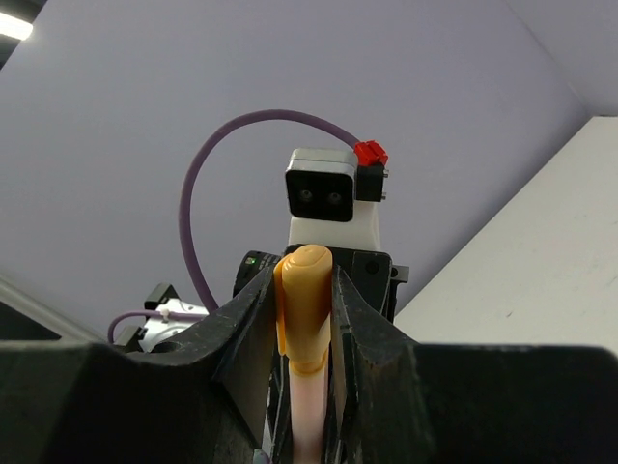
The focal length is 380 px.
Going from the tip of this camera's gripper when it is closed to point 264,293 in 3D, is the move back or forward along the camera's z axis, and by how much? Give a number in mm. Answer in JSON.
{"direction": "back", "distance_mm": 34}

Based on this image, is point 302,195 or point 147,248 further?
point 147,248

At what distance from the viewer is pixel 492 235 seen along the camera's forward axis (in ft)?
2.424

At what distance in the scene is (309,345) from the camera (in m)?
0.138

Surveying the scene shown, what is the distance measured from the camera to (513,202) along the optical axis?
754 mm

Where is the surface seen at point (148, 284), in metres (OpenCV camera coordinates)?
(-0.346, 0.112, 0.776)

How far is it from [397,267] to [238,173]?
54.6 cm

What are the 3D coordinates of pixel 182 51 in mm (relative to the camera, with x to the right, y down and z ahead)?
(-235, -310, 656)

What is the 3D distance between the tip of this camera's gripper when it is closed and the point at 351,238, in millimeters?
100

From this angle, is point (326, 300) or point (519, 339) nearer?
point (326, 300)

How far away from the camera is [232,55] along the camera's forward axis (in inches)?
26.17

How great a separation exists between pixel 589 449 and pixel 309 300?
105 mm

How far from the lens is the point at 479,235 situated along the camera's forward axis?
77.5 centimetres

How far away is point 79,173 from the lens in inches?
27.55

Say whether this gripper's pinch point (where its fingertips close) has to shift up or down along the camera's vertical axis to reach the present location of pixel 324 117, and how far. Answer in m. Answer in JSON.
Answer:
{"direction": "up", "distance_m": 0.229}

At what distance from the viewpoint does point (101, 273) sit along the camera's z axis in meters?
0.760

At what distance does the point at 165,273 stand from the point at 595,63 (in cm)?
87.4

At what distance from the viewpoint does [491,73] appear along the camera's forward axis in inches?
28.13

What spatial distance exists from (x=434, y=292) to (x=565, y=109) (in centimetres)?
44.7

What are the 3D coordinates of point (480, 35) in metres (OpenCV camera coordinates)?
(0.302, -0.359, 0.693)

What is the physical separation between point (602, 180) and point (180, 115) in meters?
0.727

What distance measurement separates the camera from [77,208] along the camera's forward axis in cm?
71.7

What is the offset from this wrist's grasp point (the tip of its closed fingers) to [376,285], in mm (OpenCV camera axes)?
(38, 12, 62)

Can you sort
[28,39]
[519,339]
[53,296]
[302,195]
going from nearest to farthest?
[302,195]
[519,339]
[28,39]
[53,296]

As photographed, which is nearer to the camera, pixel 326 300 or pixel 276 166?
pixel 326 300

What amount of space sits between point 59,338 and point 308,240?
0.802 metres

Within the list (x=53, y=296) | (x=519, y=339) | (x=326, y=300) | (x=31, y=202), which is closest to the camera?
(x=326, y=300)
